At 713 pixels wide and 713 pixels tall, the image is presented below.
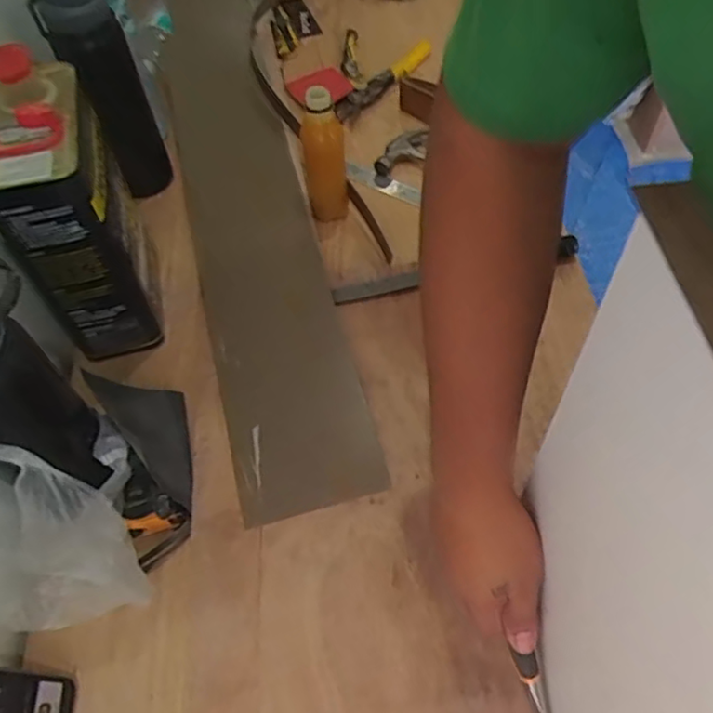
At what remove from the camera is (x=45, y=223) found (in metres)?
0.546

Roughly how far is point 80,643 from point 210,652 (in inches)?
4.52

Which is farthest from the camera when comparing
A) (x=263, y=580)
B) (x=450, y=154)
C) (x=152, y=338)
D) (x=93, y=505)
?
(x=152, y=338)

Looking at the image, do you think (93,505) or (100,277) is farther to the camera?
(100,277)

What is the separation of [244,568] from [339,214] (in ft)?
1.490

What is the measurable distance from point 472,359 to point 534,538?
0.425ft

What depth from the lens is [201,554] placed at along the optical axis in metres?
0.577

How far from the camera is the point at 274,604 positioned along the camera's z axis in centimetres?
53.9

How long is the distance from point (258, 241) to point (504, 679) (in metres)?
0.578

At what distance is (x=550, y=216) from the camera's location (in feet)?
1.170

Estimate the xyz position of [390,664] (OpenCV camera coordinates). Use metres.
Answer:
(0.029, 0.253, 0.509)

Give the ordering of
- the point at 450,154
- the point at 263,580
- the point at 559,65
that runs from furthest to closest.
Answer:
the point at 263,580, the point at 450,154, the point at 559,65

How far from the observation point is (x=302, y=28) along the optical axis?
1.079 meters

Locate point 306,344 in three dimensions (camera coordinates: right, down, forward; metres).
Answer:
(-0.055, -0.014, 0.702)

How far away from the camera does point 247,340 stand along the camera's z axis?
0.700 metres

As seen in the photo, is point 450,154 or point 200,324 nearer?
point 450,154

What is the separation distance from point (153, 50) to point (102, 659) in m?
0.814

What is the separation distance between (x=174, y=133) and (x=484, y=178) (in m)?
0.685

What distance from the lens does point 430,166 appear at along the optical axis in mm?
353

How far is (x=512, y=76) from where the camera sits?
0.283 meters

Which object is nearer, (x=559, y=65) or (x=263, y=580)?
(x=559, y=65)

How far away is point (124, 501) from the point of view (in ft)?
1.901

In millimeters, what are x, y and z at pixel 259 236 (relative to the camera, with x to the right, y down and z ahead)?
(-127, -160, 834)
